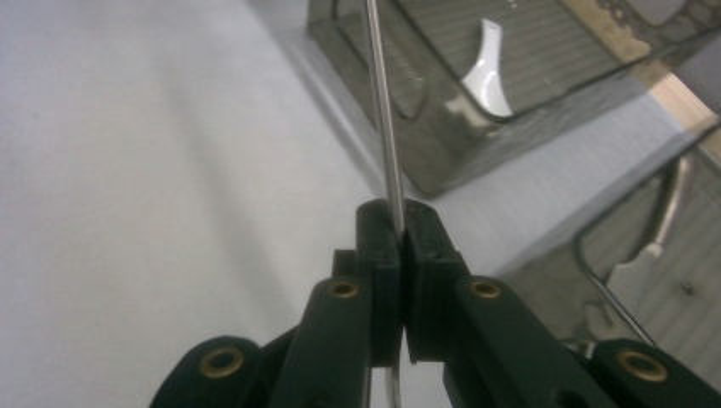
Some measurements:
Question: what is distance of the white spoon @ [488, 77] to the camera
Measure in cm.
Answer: About 24.9 cm.

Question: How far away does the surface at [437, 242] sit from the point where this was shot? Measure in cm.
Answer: About 7.9 cm.

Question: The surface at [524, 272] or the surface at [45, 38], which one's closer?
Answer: The surface at [524, 272].

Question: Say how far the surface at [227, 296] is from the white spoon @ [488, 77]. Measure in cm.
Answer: About 21.2 cm.

